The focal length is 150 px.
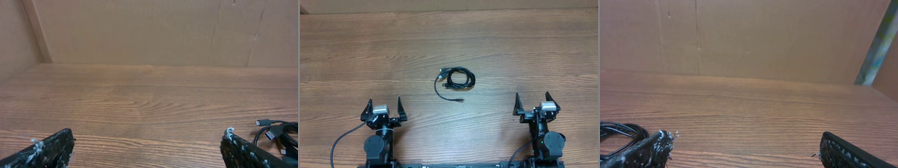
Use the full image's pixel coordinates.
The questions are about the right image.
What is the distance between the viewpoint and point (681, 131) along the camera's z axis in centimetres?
34.4

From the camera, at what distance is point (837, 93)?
561 mm

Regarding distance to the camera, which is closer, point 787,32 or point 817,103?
point 817,103

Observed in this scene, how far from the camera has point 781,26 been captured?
55.7 cm

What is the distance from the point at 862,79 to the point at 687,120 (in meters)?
0.721

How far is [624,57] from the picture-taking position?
601 mm

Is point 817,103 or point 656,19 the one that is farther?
point 656,19

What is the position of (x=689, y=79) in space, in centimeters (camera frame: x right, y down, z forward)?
(-22.8, -1.6, 59.2)

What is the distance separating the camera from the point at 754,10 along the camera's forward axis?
1.751 ft

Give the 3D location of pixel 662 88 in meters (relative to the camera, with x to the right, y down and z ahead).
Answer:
(-0.290, 0.018, 0.513)

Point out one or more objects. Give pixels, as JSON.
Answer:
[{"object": "cables", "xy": [618, 131]}]

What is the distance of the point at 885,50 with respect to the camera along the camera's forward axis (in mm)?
592

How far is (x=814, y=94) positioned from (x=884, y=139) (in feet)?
0.743

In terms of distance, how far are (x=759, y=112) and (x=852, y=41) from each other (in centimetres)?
47.0

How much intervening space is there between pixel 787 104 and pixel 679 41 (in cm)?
46.0

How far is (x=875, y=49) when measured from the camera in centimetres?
60.1

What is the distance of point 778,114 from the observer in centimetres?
42.6
